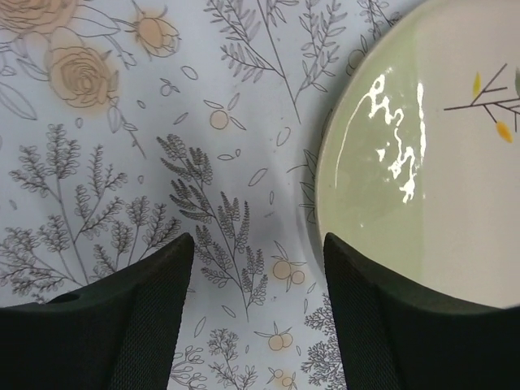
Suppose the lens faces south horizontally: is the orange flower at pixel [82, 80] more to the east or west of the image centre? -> east
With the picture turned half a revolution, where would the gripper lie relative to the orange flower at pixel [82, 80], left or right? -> left
